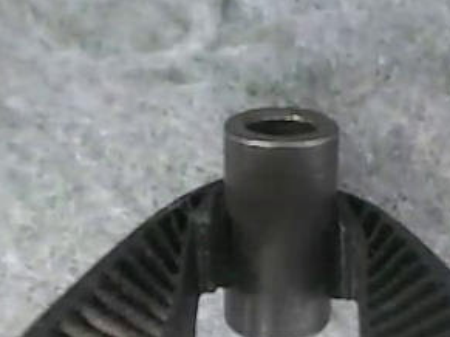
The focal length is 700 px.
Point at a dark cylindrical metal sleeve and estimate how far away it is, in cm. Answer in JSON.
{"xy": [280, 150], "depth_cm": 10.8}
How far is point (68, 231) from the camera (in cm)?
13.1
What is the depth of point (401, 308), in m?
0.097
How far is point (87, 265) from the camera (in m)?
0.133
